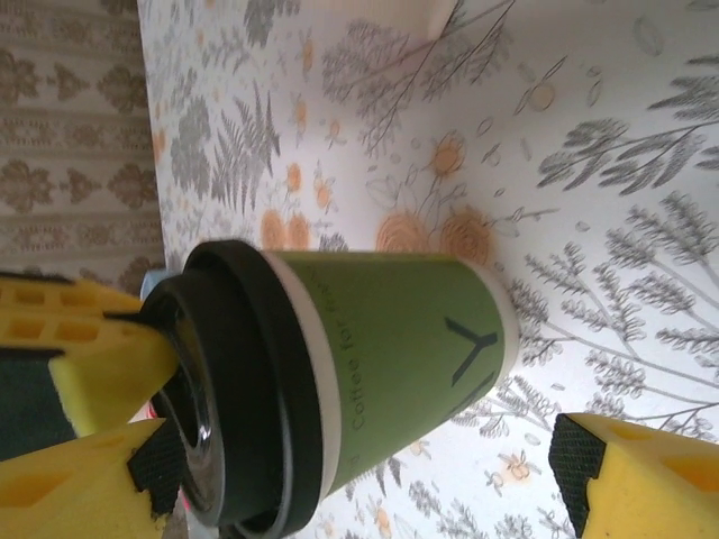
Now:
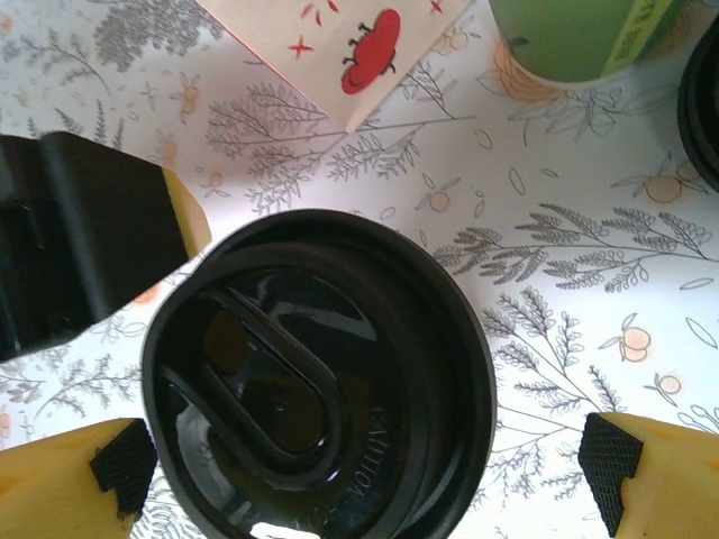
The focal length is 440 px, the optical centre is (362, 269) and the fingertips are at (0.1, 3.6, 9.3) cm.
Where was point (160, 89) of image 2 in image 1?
[287, 53]
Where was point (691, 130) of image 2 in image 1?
out of view
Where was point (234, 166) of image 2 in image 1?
[346, 111]
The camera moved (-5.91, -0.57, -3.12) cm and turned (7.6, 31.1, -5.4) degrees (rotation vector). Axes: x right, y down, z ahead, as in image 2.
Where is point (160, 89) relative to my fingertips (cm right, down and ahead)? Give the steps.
Match in image 1: (287, 53)
Lens distortion: small
With the camera's turn undone = (287, 53) rotated by (-7.6, -31.1, 5.4) degrees = (25, 56)
Shift in x = 25 - 160 = -135 px
Pixels from centre = 25 - 362 = -337 px
Depth = (focal length * move right - pixels from centre * move ahead) / shift = (440 * (-5.91) - (-337) * (-3.12)) / (-135) = (-2600.4 - 1051.44) / (-135) = -3651.84 / (-135) = 27.1 cm
Right of the camera: about -12.6 cm
Down from the camera: about -11.2 cm
Offset = (right, down, depth) - fingertips = (-12.6, -11.2, 27.1) - (0.1, 3.6, 9.3) = (-12.7, -14.8, 17.8) cm
Between the fingers? no
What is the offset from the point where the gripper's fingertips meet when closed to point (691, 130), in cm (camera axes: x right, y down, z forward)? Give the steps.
Match in image 1: out of view, so can't triangulate
Estimated depth: about 14.9 cm
Right of the camera: about 11.3 cm
Down from the camera: about -4.8 cm
Offset = (right, down, depth) - fingertips = (11.3, -4.8, 14.9) - (0.1, 3.6, 9.3) = (11.2, -8.4, 5.6) cm
Between the fingers? no
